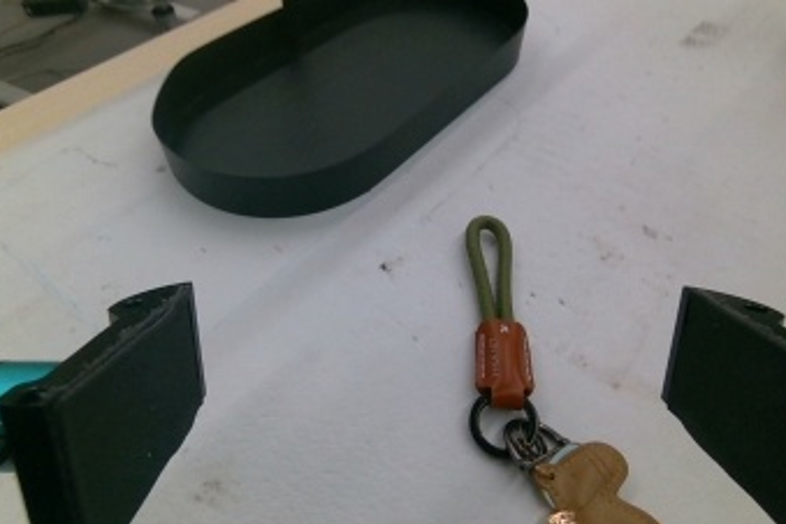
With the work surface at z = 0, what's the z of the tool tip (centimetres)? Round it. I'd estimate 11 cm.
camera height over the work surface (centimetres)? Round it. The camera is at 20 cm.
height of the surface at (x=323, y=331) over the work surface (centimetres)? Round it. Its height is 0 cm.
